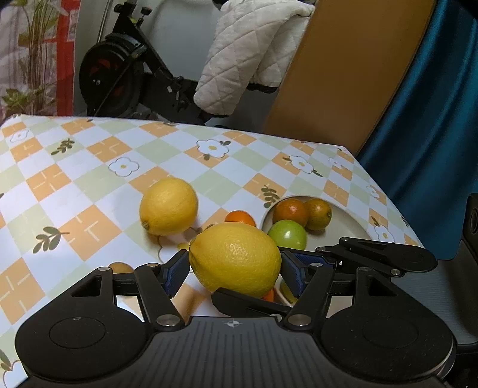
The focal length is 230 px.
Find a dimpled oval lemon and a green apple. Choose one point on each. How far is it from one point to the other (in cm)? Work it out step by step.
Dimpled oval lemon: at (234, 256), depth ≈ 13.6 cm
Green apple: at (287, 233), depth ≈ 22.4 cm
Difference in the image plane ≈ 5.5 cm
Depth difference = 22.4 - 13.6 = 8.8 cm
Straight-line distance = sqrt(difference in the image plane^2 + depth difference^2) = sqrt(5.5^2 + 8.8^2) = 10.4 cm
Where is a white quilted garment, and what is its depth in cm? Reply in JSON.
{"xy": [257, 34], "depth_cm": 55.6}
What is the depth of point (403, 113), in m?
0.476
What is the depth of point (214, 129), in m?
0.427
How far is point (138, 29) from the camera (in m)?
0.734
